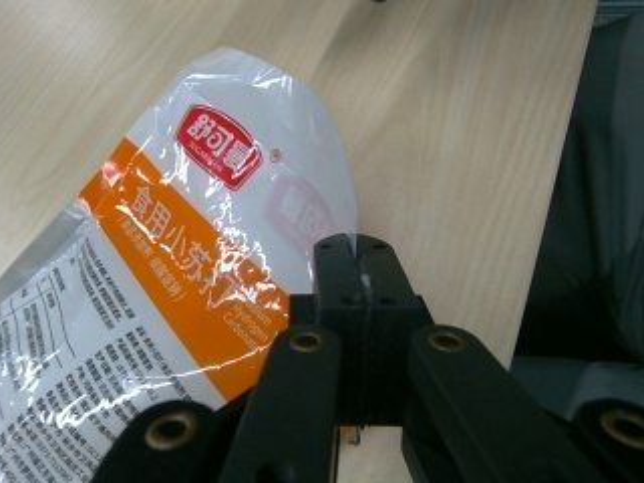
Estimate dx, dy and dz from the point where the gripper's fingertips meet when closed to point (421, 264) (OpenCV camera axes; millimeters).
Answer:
(27, 1, 41)

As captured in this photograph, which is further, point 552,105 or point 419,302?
point 552,105

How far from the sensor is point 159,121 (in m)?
0.188

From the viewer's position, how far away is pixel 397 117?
187 millimetres

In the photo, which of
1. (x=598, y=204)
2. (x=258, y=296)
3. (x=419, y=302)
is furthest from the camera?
(x=598, y=204)

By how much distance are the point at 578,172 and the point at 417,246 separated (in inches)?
5.31

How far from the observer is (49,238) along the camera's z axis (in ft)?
0.694

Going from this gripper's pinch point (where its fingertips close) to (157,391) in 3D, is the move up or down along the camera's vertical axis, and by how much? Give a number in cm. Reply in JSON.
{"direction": "down", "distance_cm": 4.5}

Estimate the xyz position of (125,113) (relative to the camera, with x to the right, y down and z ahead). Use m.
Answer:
(-0.112, -0.073, 0.246)

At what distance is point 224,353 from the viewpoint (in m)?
0.145

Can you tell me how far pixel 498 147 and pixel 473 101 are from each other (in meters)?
0.026

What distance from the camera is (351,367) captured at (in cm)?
8.2

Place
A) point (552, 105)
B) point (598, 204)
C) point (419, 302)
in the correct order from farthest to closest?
point (598, 204)
point (552, 105)
point (419, 302)

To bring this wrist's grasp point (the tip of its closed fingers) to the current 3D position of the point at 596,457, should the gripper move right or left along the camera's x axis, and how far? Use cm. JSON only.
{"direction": "right", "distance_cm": 2.6}

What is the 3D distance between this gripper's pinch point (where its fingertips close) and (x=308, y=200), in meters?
0.042

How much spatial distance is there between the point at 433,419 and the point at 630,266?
0.683 feet

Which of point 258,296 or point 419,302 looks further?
point 258,296

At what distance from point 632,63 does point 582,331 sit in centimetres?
14.5

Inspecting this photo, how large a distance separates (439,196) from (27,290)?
188 mm

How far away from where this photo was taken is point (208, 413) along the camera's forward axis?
0.195 ft

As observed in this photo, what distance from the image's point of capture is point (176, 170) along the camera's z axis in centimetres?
17.8

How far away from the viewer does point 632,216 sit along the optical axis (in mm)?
223

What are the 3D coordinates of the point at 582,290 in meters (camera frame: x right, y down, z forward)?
(0.138, 0.026, 0.232)

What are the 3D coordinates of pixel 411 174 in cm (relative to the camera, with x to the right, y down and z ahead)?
(3.5, -2.7, 17.3)

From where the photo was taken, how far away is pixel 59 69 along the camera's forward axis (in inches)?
11.48

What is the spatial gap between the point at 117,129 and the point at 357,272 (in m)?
0.202

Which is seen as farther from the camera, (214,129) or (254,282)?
(214,129)
